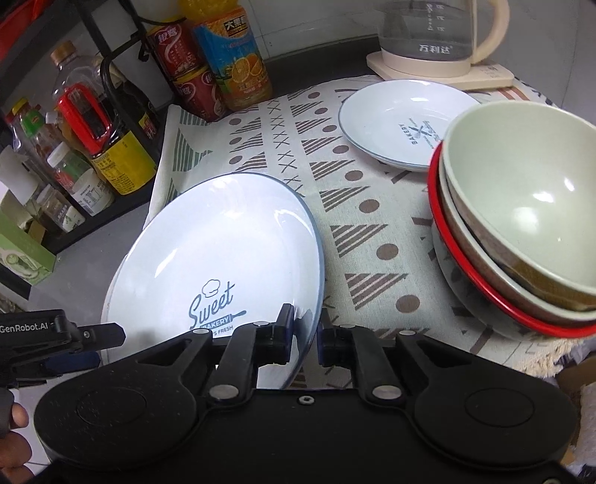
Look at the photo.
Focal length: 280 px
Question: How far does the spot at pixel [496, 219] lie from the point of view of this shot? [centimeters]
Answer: 16.6 centimeters.

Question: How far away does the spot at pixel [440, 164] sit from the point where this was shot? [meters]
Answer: 0.134 meters.

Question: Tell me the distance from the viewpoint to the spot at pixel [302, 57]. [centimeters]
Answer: 39.9 centimeters.

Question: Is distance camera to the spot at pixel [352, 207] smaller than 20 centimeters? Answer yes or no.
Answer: No.

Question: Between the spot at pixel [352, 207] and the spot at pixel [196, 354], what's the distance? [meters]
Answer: 0.196 meters.

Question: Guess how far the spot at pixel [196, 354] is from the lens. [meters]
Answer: 0.073 meters.

